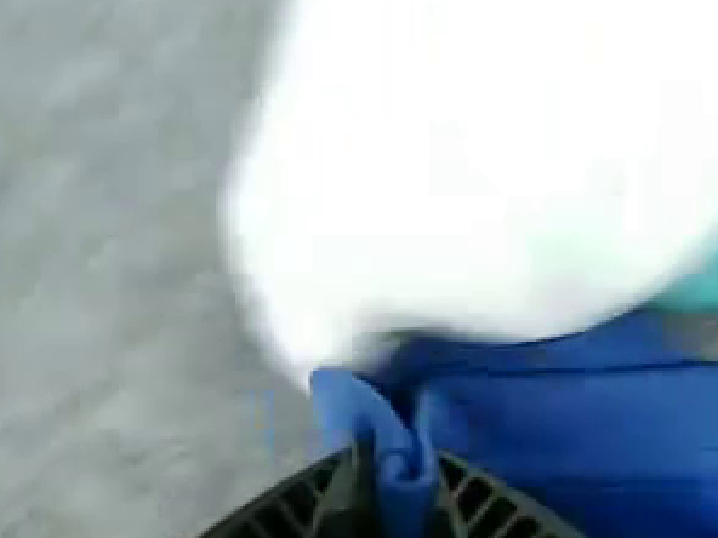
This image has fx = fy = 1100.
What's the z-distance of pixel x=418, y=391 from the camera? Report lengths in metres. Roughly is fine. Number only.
0.15

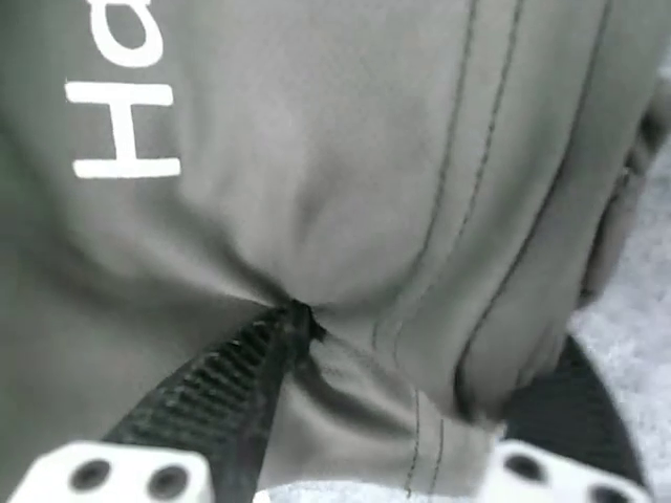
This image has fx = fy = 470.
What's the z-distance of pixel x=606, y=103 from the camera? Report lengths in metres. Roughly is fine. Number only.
0.09

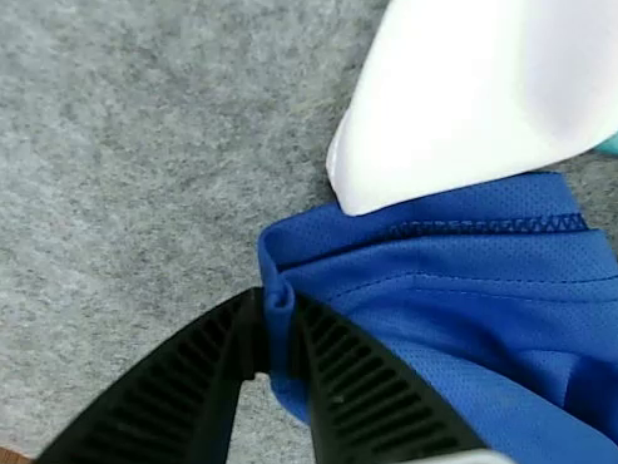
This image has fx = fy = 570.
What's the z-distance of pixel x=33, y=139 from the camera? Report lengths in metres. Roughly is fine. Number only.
0.13

